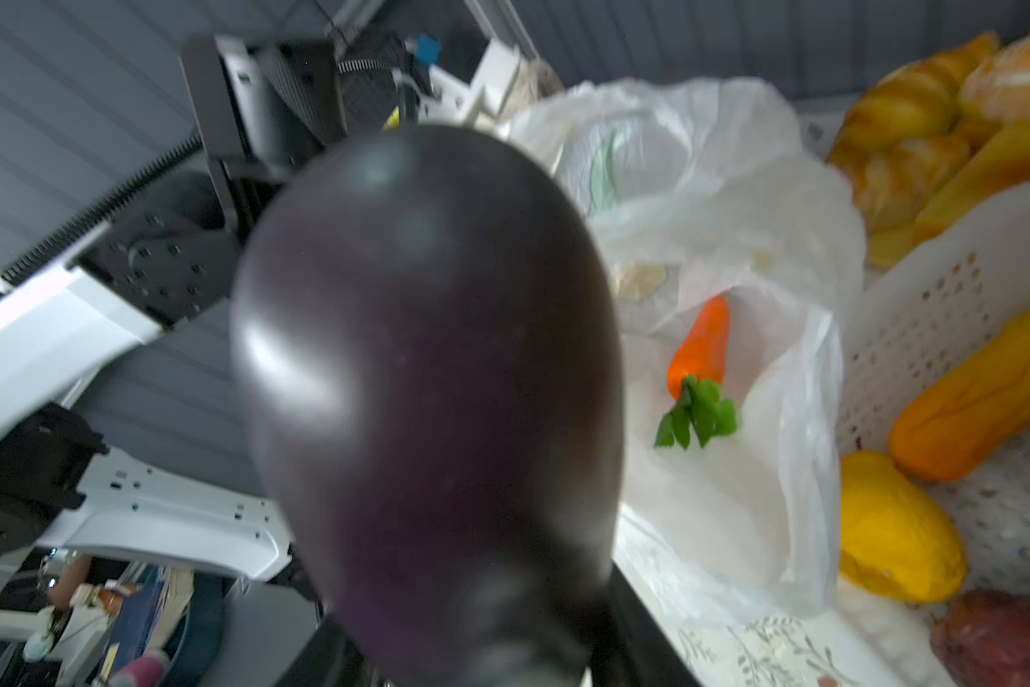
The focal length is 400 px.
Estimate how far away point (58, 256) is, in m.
0.227
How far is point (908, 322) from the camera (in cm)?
25.1
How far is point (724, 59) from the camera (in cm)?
52.6
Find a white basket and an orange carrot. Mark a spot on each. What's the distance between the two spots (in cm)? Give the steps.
White basket: at (951, 287), depth ≈ 24.8 cm
Orange carrot: at (699, 358), depth ≈ 32.0 cm
Gap across the image ≈ 12.9 cm
Depth gap = 32.0 − 24.8 = 7.2 cm
Straight-line distance = √(gap across the image² + depth gap²) = √(12.9² + 7.2²) = 14.8 cm
